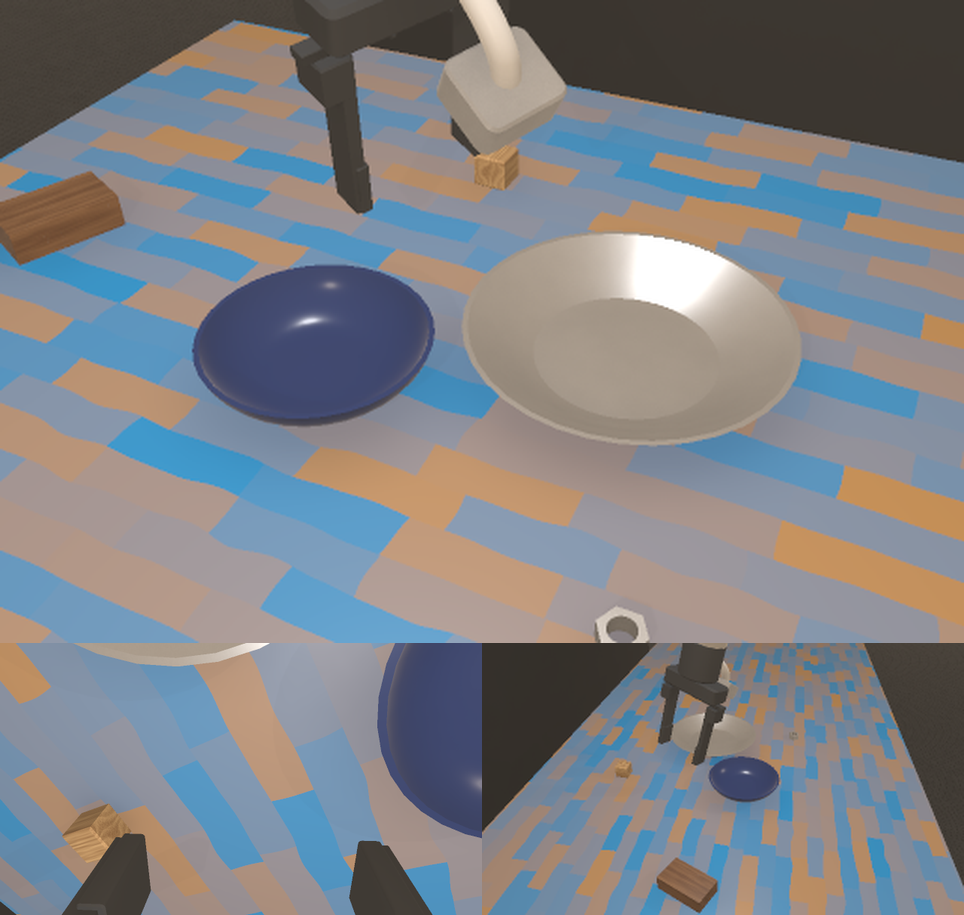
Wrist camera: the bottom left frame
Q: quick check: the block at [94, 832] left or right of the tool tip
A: left
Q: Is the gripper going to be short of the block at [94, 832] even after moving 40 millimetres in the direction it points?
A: Yes.
